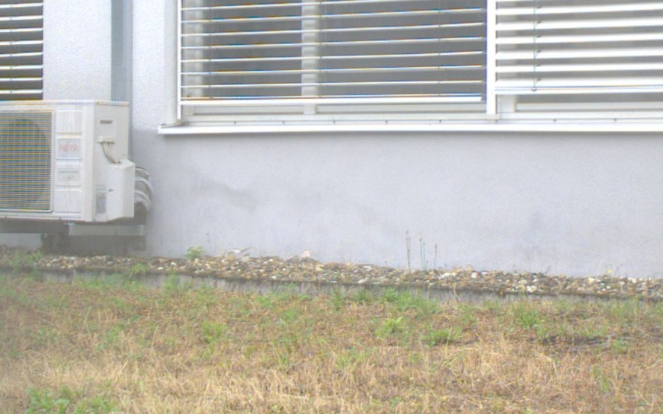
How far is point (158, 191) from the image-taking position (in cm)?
1393

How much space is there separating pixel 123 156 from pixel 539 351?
15.4 ft

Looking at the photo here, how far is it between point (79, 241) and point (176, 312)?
122 inches

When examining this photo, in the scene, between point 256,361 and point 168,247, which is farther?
point 168,247

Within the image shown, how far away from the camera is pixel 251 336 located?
10.4m

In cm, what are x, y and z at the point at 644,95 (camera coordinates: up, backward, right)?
(51, -1204, 144)

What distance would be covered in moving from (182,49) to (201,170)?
66 cm

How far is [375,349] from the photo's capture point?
9575 mm

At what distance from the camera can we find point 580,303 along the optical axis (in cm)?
1112

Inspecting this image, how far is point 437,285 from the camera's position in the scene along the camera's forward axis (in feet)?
39.5

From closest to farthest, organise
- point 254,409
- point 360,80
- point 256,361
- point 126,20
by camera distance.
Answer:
point 254,409
point 256,361
point 360,80
point 126,20

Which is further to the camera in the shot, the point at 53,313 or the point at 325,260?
the point at 325,260

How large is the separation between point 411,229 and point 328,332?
2.66 m

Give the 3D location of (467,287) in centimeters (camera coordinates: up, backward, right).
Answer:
(-36, -1198, 62)

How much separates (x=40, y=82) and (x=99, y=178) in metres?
3.71

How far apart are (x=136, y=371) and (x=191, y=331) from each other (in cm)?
149

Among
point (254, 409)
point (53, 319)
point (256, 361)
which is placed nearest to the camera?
point (254, 409)

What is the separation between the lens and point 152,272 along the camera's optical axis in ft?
43.0

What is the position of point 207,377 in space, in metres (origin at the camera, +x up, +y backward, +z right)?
(-0.57, -8.84, -0.42)

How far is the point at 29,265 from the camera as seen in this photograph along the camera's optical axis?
13.7 meters

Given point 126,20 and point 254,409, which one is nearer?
point 254,409

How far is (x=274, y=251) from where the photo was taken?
44.3 ft

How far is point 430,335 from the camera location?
32.6 ft
